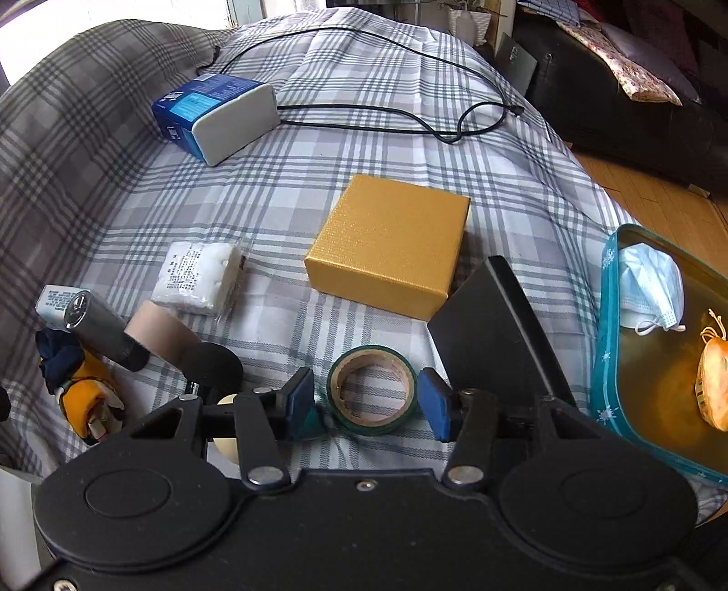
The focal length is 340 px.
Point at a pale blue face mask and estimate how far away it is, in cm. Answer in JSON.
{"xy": [651, 287], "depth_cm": 20.1}
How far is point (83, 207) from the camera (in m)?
0.264
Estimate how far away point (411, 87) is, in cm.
37.8
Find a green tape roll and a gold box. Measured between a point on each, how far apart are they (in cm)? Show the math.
Green tape roll: pixel (371, 396), depth ≈ 18.9 cm
Gold box: pixel (389, 243), depth ≈ 20.1 cm
Gap in the image plane ≈ 8.9 cm
Depth gap = 20.1 − 18.9 = 1.2 cm
Total distance = √(gap in the image plane² + depth gap²) = √(8.9² + 1.2²) = 9.0 cm
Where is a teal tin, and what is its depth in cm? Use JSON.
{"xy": [605, 337], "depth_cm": 19.2}
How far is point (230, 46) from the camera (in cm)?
48.6
